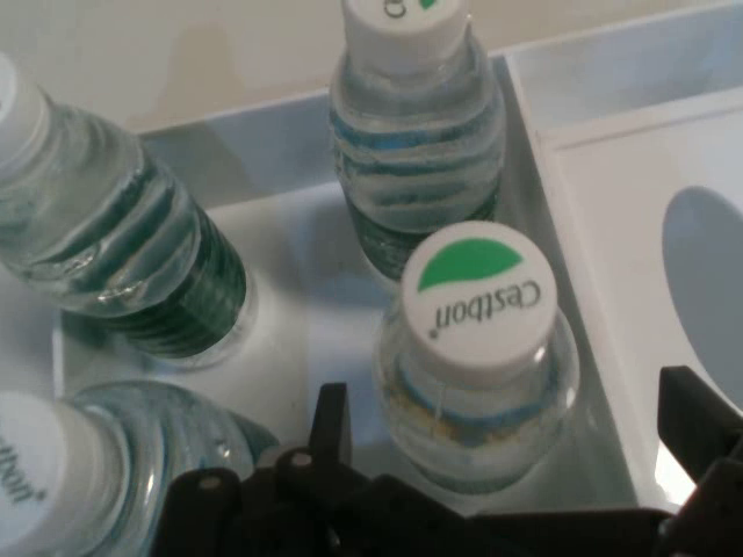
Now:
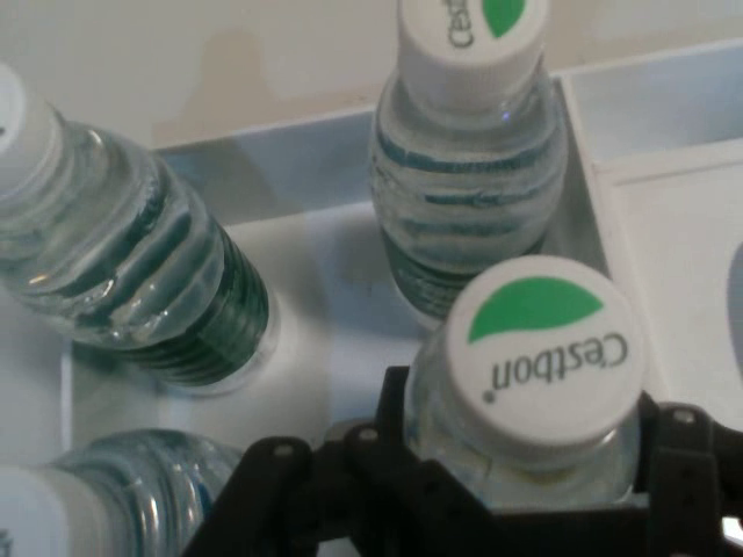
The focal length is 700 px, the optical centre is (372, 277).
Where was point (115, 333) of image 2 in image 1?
[102, 299]
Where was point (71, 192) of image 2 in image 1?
[58, 164]
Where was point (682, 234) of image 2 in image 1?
[618, 191]
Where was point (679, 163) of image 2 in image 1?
[614, 127]
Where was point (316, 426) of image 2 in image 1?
[296, 392]
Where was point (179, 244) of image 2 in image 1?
[158, 215]
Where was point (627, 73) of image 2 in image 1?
[566, 49]
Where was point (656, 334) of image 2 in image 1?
[598, 281]
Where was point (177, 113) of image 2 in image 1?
[151, 108]
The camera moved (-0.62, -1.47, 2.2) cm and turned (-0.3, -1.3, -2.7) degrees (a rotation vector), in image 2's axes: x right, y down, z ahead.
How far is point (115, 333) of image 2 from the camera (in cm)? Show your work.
Same point in image 1: (102, 299)
Lens distortion: small
Without the rotation = (102, 299) rotated by (0.3, 1.3, 2.7) degrees = (119, 283)
Shift in y = 283 - 333 = -50 px
Pixels from centre = 283 - 277 = 6 px
Depth = (focal length × move down - pixels from centre × move ahead) / shift = (700 × (-1.47) - 6 × 2.2) / (-50) = (-1029 - 13.2) / (-50) = -1042.2 / (-50) = 20.8 cm
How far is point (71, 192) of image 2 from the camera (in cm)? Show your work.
Same point in image 1: (58, 164)
Lens distortion: small
Without the rotation = (58, 164) rotated by (0.3, 1.3, 2.7) degrees = (82, 147)
Shift in y = 147 - 192 = -45 px
Pixels from centre = 147 - 277 = -130 px
Depth = (focal length × move down - pixels from centre × move ahead) / shift = (700 × (-1.47) - (-130) × 2.2) / (-45) = (-1029 - (-286)) / (-45) = -743 / (-45) = 16.5 cm
